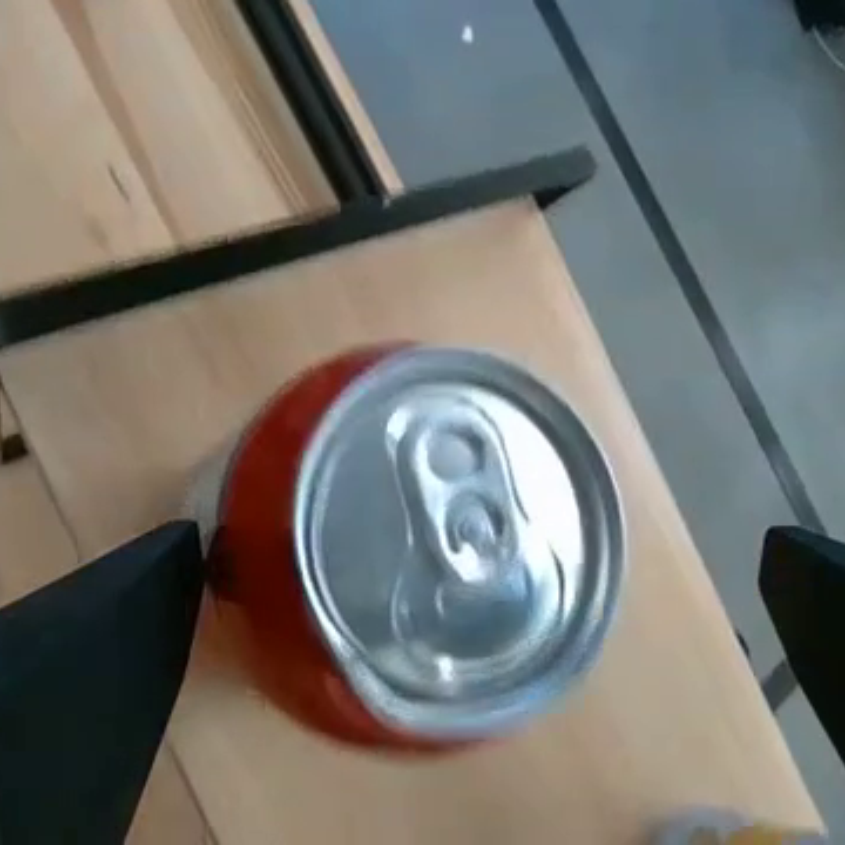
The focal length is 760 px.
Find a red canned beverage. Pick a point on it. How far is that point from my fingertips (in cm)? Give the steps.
Where the fingertips would meet: pixel (504, 552), depth: about 10.9 cm
Red canned beverage: pixel (418, 552), depth: about 10.0 cm
Forward = object depth - fingertip depth = 10.0 - 10.9 = -0.9 cm
Right of the fingertips: about -1.2 cm
Down from the fingertips: about -0.1 cm
Total distance = sqrt(forward^2 + right^2 + down^2) = sqrt((-0.9)^2 + (-1.2)^2 + (-0.1)^2) = 1.5 cm
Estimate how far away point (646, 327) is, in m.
1.72
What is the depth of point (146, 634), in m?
0.09
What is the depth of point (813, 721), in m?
1.71
